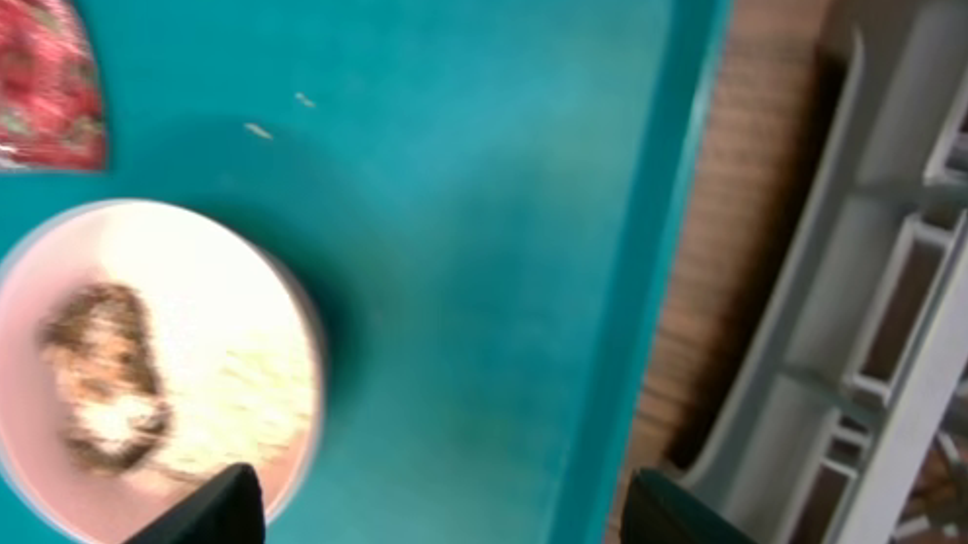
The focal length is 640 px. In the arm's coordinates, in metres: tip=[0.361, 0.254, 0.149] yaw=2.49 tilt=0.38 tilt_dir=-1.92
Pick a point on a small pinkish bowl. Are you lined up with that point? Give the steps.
Small pinkish bowl: at (217, 291)
Going straight down, the gripper lands at: (485, 335)
Offset right in the image ≈ -0.098 m
Offset up in the image ≈ 0.016 m
Image right, in the arm's axes = (cos(yaw), sin(yaw)) = (cos(2.49), sin(2.49)) = (-0.795, 0.606)
Image up, in the arm's axes = (-sin(yaw), cos(yaw)) = (-0.606, -0.795)
Move = offset right * image right + offset up * image up = -0.098 * (-0.795, 0.606) + 0.016 * (-0.606, -0.795) = (0.068, -0.072) m
New position = tip + move = (0.361, 0.254) + (0.068, -0.072) = (0.429, 0.182) m
Length of the move = sqrt(0.068^2 + (-0.072)^2) = 0.099 m
Lined up (within 0.02 m)? 0.099 >= 0.02, so no
